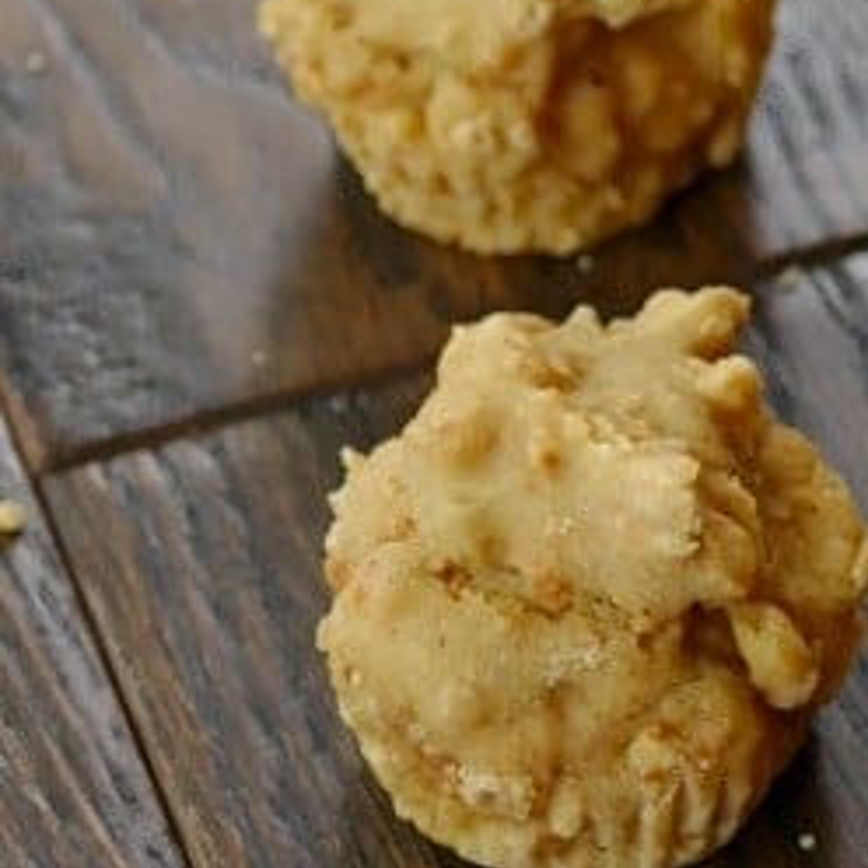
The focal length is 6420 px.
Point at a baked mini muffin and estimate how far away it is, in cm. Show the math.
Pixel: (593, 589)
Edge pixels: (502, 862), (698, 288)
Size in the image = sqrt((698 - 502)^2 + (862 - 288)^2) = 607 px
Actual size ≈ 4.7 cm
Distance from the camera = focal length * actual size / size in the image = 6420 * 4.7 / 607 = 49.7 cm
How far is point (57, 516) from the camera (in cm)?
52.7
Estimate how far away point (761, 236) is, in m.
0.550
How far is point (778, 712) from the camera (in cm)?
50.2
